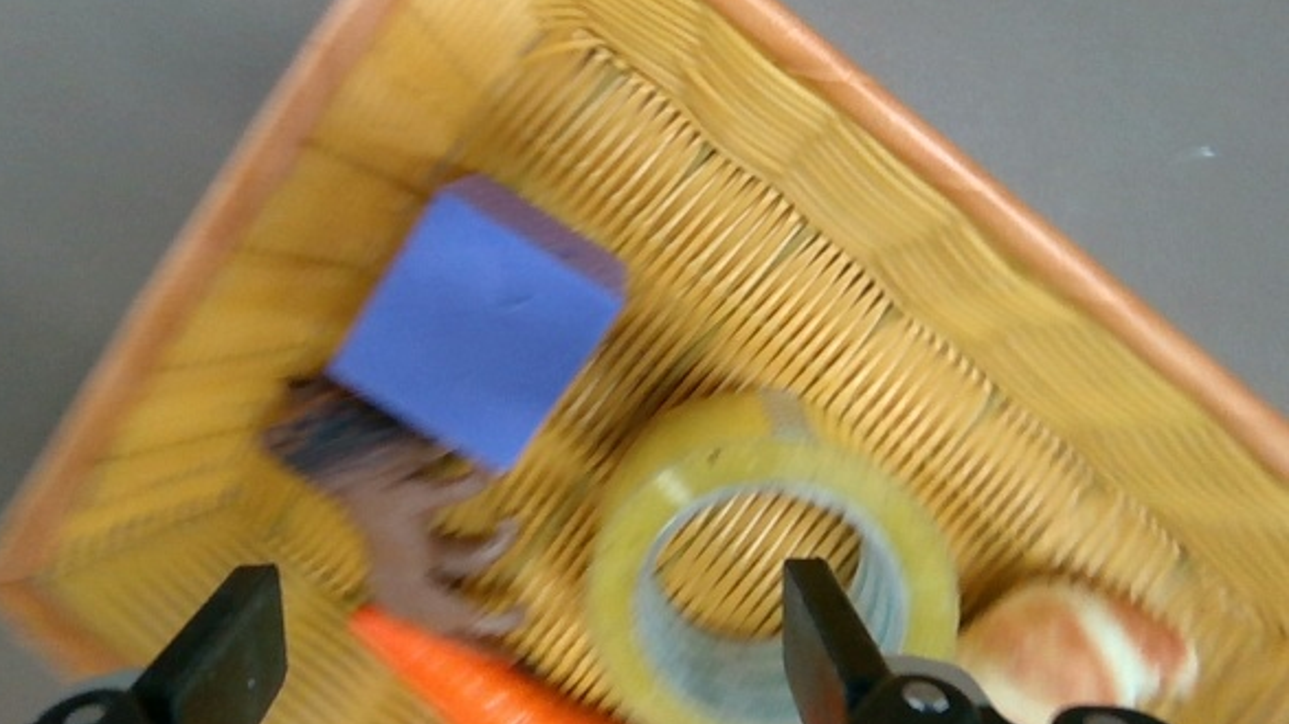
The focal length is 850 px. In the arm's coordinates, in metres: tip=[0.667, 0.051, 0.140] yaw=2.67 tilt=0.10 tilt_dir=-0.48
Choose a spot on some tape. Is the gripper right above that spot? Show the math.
Tape: at (705, 694)
Spot straight below the gripper: (596, 391)
Error right in the image ≈ 0.037 m
Error up in the image ≈ -0.092 m
Image right, in the arm's axes = (cos(yaw), sin(yaw)) = (cos(2.67), sin(2.67)) = (-0.891, 0.454)
Image up, in the arm's axes = (-sin(yaw), cos(yaw)) = (-0.454, -0.891)
Move = error right · image right + error up · image up = 0.037 · (-0.891, 0.454) + (-0.092) · (-0.454, -0.891) = (0.009, 0.099) m
Target = tip + move = (0.667, 0.051) + (0.009, 0.099) = (0.676, 0.150) m
Distance to move = √(0.009² + 0.099²) = 0.099 m
Lined up (within 0.02 m)? 0.099 ≥ 0.02, so no
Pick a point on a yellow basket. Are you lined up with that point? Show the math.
Yellow basket: at (534, 31)
Spot straight below the gripper: (596, 391)
Error right in the image ≈ -0.017 m
Error up in the image ≈ 0.121 m
Image right, in the arm's axes = (cos(yaw), sin(yaw)) = (cos(2.67), sin(2.67)) = (-0.891, 0.454)
Image up, in the arm's axes = (-sin(yaw), cos(yaw)) = (-0.454, -0.891)
Move = error right · image right + error up · image up = -0.017 · (-0.891, 0.454) + 0.121 · (-0.454, -0.891) = (-0.040, -0.116) m
Target = tip + move = (0.667, 0.051) + (-0.040, -0.116) = (0.627, -0.065) m
Distance to move = √((-0.040)² + (-0.116)²) = 0.123 m
Lined up (within 0.02 m)? 0.123 ≥ 0.02, so no
